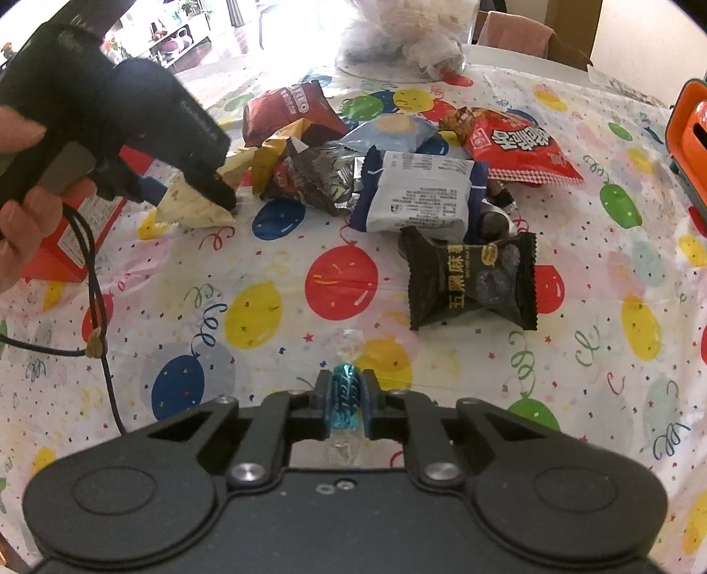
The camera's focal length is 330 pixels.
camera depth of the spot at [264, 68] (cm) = 39.5
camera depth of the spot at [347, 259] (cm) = 20.8
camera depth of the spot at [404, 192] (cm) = 19.3
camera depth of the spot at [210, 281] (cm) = 21.1
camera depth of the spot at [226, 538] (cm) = 3.9
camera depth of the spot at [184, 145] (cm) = 14.1
